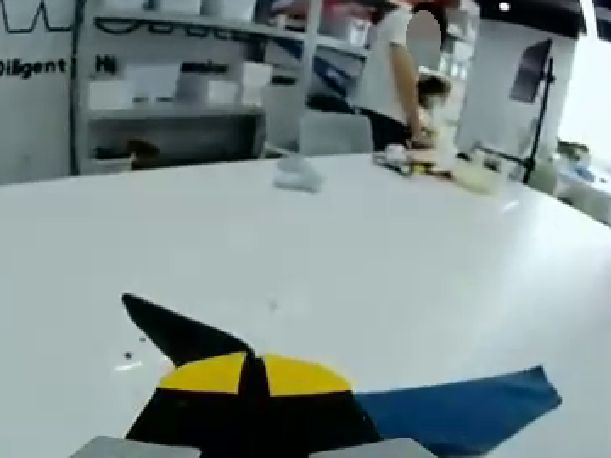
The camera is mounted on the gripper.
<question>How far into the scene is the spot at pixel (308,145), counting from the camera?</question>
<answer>133.8 cm</answer>
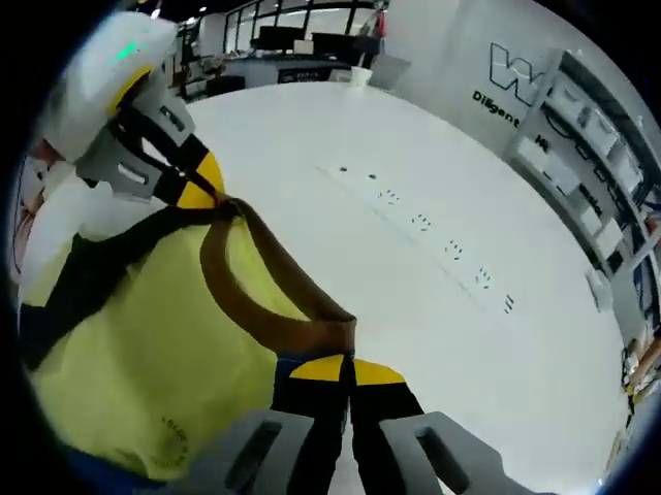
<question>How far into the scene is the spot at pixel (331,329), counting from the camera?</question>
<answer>12.1 cm</answer>
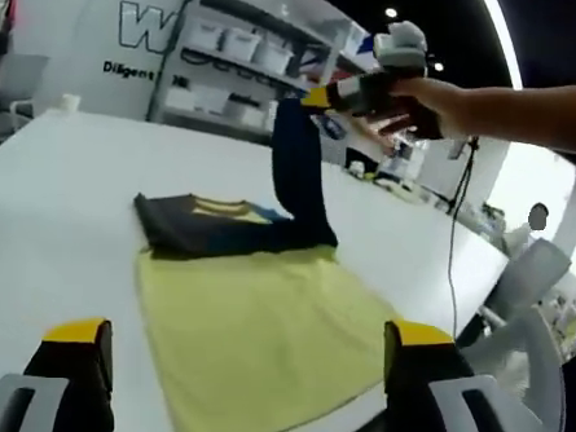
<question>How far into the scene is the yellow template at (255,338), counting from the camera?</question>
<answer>26.9 cm</answer>
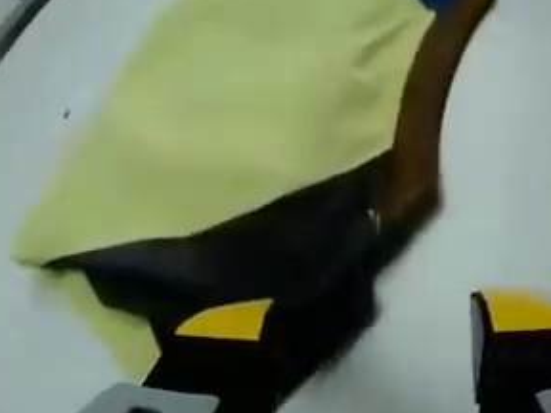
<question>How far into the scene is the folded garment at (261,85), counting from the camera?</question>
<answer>20.5 cm</answer>
